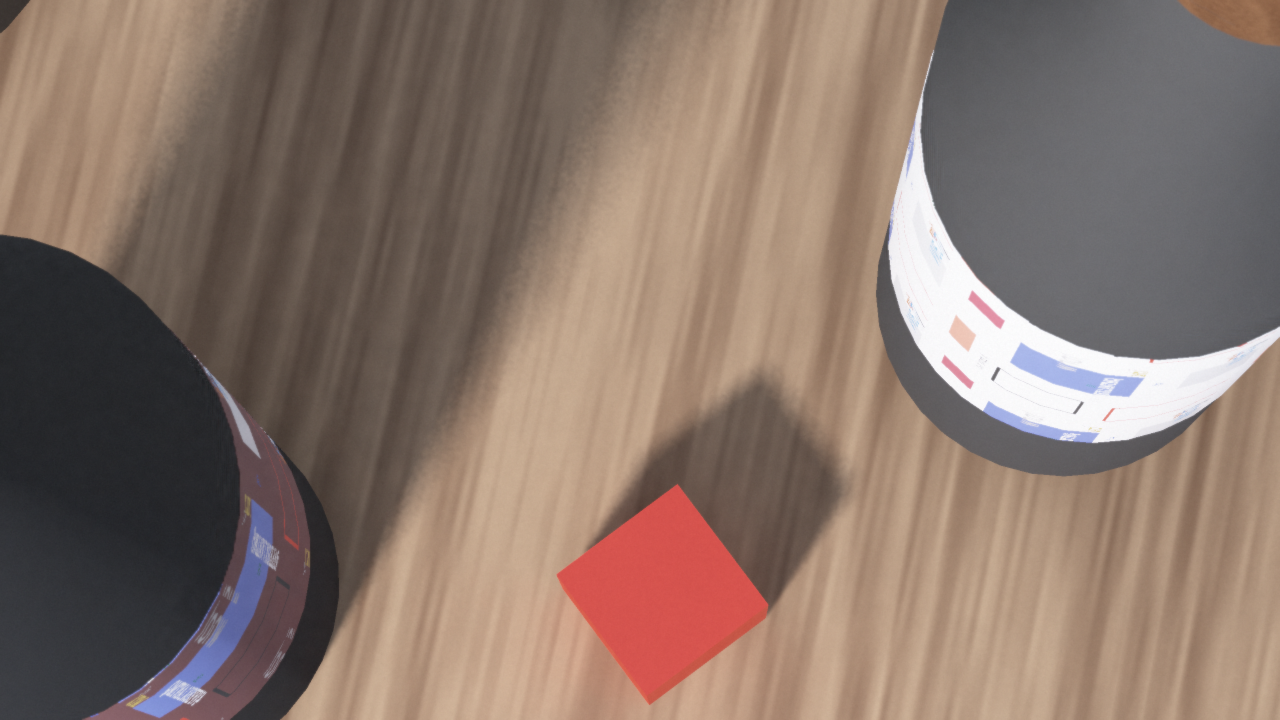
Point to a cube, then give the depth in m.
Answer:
(663,594), 0.511 m

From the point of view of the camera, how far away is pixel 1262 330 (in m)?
0.42

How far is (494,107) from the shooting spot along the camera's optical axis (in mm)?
548

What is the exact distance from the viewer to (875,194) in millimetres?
544

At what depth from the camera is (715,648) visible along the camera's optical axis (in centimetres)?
51.7

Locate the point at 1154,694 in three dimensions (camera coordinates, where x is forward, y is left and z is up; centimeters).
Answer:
(53.0, -8.2, -5.3)

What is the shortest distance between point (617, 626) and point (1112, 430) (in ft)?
0.27

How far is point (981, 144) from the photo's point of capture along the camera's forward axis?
39.5cm

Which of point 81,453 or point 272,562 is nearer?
point 81,453

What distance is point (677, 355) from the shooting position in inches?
21.29

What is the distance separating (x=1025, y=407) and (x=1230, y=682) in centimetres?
7.9

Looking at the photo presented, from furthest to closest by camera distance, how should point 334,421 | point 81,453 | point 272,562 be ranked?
1. point 334,421
2. point 272,562
3. point 81,453

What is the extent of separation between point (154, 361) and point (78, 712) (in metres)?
0.05

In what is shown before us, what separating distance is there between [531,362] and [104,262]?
0.07 meters

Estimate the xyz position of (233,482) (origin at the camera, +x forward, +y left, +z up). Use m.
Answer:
(0.417, 0.051, -0.015)

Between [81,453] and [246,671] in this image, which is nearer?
[81,453]

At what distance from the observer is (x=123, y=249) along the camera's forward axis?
54.6cm

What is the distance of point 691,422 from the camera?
1.768 feet
